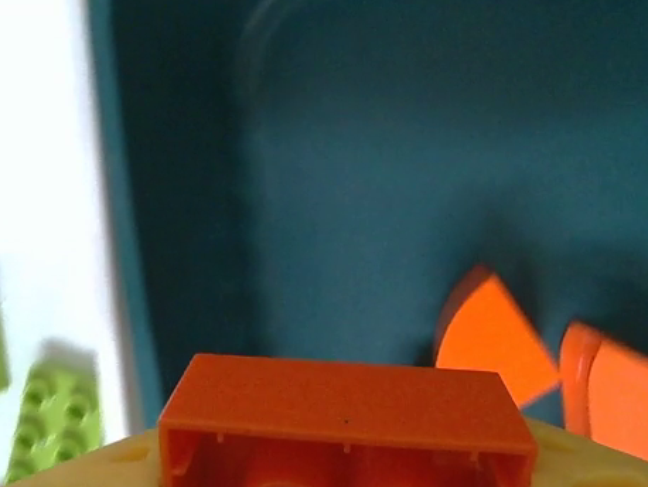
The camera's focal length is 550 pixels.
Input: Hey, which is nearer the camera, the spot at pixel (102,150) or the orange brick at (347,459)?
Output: orange brick at (347,459)
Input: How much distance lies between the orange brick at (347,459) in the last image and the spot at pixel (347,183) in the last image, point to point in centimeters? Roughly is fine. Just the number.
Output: 12
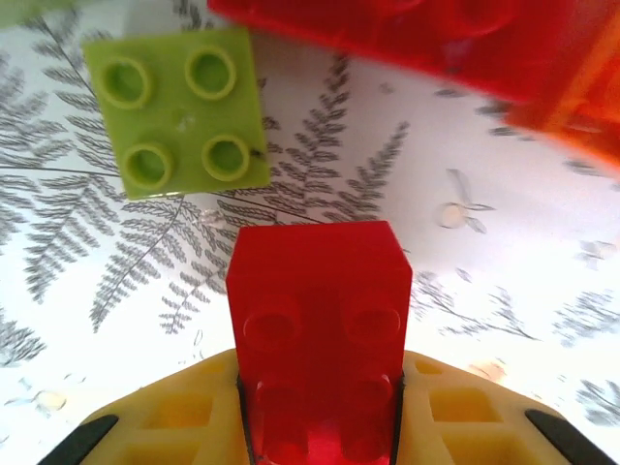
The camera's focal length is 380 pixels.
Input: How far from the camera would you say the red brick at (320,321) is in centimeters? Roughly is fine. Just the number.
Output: 7
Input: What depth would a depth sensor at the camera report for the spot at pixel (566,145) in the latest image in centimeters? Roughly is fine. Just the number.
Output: 8
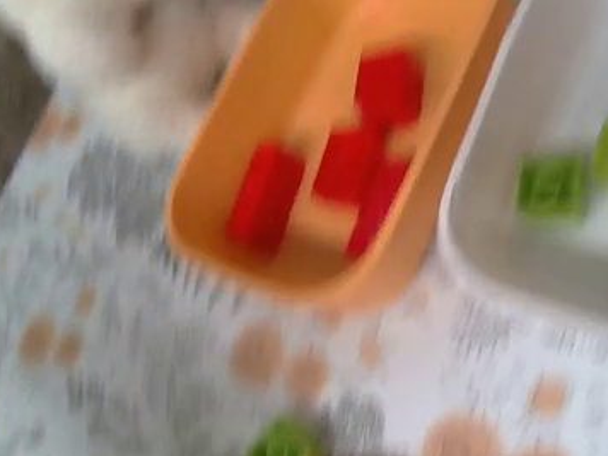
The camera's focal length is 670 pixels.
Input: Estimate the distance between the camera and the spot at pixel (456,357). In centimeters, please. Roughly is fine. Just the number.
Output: 35
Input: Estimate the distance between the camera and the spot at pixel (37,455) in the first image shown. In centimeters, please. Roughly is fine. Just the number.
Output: 19
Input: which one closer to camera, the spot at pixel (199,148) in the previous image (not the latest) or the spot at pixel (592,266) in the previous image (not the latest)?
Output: spot at pixel (199,148) in the previous image (not the latest)
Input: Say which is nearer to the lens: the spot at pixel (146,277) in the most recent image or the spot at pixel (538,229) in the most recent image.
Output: spot at pixel (538,229) in the most recent image
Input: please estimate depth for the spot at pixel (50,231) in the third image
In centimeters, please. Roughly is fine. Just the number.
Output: 59
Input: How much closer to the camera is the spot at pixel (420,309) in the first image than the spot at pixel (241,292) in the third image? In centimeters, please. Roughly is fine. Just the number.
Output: 27
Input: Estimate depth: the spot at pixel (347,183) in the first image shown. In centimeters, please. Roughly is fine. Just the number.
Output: 18
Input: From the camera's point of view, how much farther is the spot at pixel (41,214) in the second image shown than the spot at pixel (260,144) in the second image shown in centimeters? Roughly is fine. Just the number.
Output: 2
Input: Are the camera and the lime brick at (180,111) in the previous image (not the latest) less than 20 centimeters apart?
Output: yes
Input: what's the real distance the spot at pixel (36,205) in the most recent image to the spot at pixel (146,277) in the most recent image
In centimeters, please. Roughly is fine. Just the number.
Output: 17
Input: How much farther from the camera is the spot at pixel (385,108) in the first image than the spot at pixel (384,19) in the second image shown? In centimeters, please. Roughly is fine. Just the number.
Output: 11
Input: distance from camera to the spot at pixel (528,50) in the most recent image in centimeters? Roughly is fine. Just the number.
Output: 34
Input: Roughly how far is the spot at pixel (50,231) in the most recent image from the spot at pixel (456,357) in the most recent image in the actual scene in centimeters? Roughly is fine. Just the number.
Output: 39
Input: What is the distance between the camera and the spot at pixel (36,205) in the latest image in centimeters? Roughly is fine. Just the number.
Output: 61
